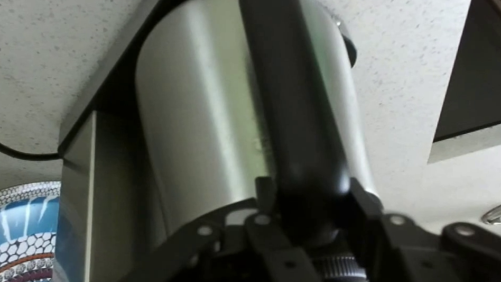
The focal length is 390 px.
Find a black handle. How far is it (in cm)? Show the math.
Location: (311, 164)
Edge pixels: (263, 115), (328, 102)
Span in pixels = sqrt((328 - 263)^2 + (115 - 102)^2) = 66 px
Real span ≈ 2.6 cm
Depth = focal length * real span / span in pixels = 390 * 2.6 / 66 = 15.4 cm
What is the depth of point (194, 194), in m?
0.19
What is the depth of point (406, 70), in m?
0.40
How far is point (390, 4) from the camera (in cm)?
32.9
